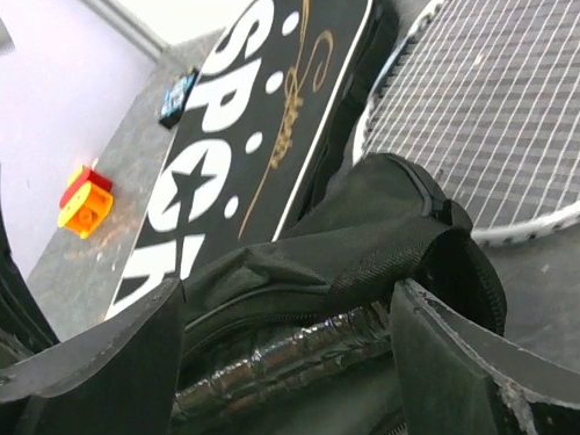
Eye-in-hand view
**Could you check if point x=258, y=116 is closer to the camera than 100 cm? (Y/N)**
Y

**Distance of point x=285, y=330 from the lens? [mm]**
Looks like 174 mm.

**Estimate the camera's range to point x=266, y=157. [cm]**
37.6 cm.

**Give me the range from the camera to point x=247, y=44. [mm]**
Estimated at 488 mm.

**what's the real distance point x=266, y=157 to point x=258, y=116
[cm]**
Somewhere around 5.3 cm.

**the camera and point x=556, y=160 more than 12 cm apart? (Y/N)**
Y

